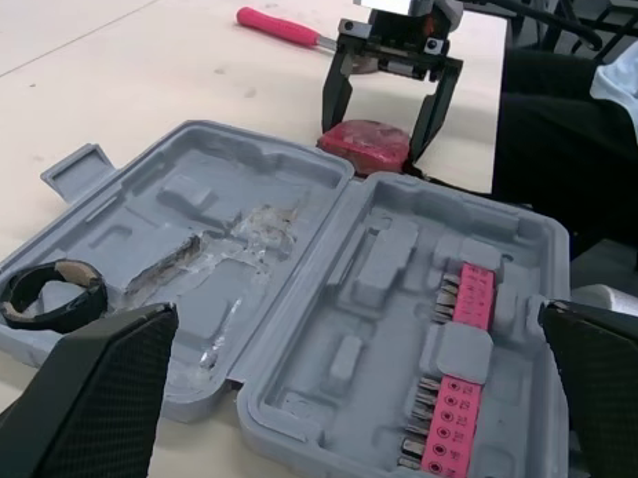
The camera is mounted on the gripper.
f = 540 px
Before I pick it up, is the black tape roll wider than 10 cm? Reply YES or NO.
NO.
